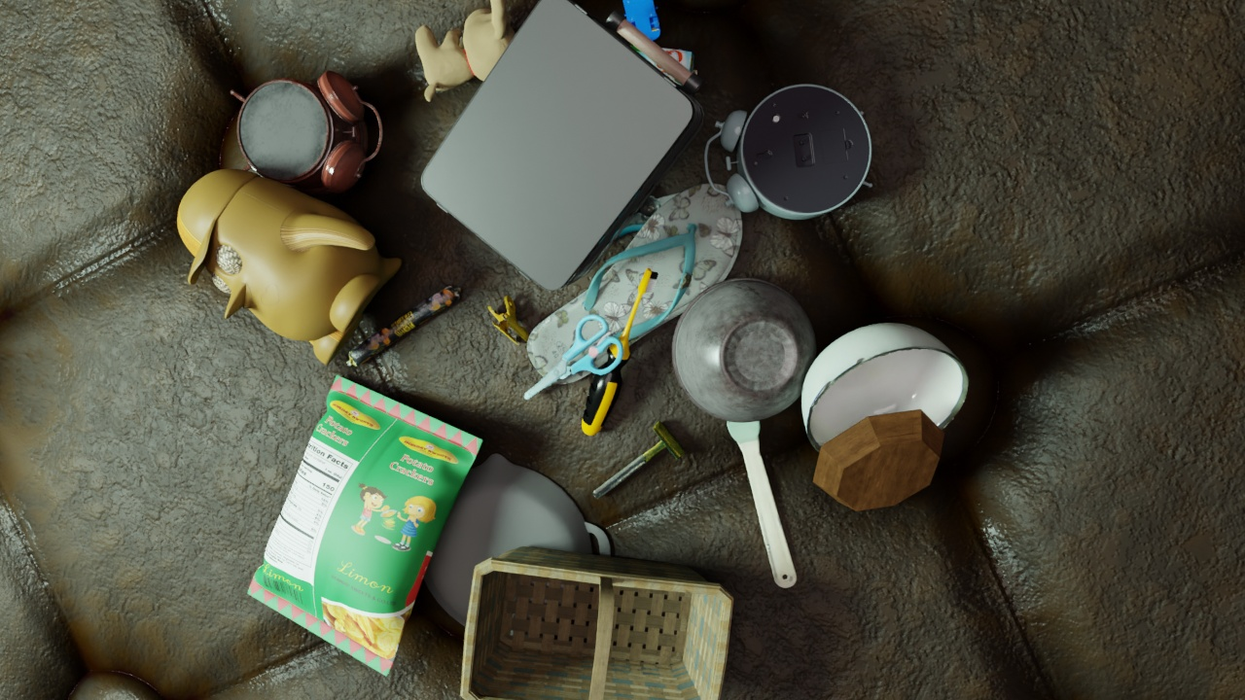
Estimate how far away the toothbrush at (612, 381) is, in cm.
89.0
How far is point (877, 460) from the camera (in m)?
0.835
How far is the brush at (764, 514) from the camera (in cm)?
91.5
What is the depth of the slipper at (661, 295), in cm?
89.0
